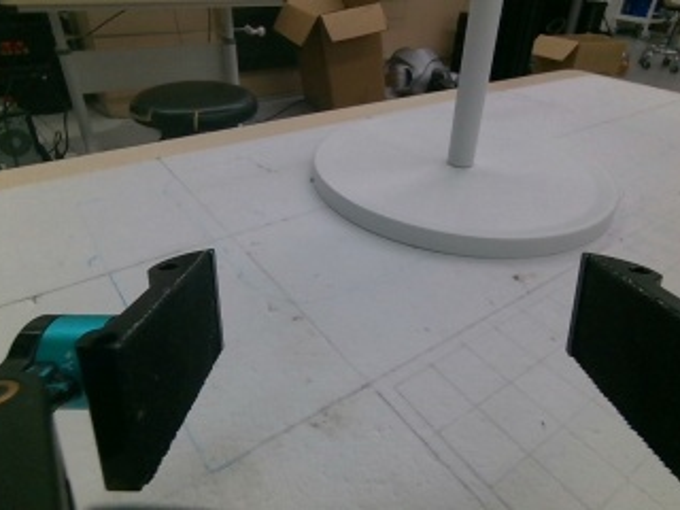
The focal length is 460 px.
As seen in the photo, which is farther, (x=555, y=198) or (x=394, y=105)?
(x=394, y=105)

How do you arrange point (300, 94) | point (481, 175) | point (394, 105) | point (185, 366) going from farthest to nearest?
point (300, 94) → point (394, 105) → point (481, 175) → point (185, 366)

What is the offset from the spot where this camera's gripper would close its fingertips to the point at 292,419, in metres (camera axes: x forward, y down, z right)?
(0.052, 0.052, -0.029)

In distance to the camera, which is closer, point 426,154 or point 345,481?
point 345,481

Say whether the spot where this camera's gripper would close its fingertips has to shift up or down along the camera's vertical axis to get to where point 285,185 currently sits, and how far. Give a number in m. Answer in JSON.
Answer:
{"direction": "up", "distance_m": 0.055}

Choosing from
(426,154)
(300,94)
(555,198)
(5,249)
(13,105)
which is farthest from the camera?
(300,94)

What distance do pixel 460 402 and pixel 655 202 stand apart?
0.800 feet

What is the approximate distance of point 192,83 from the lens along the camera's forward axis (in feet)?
4.120

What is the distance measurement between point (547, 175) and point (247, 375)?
25.1cm

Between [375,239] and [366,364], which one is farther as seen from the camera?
[375,239]

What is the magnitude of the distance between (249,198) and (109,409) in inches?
9.70

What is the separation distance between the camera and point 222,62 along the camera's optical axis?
186.9cm

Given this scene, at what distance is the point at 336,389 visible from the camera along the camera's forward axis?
17.7 cm

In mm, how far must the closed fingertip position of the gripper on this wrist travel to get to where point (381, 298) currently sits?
111

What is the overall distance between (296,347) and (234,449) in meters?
0.051

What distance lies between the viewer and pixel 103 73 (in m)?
1.678

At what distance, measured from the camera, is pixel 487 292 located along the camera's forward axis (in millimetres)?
229

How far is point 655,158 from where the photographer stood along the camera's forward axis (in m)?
0.386

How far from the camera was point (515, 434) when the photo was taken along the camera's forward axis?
162mm

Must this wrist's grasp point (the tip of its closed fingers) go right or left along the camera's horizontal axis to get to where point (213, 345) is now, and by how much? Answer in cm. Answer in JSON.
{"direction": "left", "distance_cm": 4.2}

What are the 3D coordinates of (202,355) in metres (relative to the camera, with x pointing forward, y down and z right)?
(0.099, 0.022, -0.029)

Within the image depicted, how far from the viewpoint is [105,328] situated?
0.238ft

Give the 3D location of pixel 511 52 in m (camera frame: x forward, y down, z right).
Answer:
(2.473, -1.103, 0.930)

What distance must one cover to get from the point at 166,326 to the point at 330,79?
2034 mm

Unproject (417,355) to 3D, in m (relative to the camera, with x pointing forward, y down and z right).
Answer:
(0.192, 0.042, 0.033)

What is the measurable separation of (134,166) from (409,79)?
2268 millimetres

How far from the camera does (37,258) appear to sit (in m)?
0.245
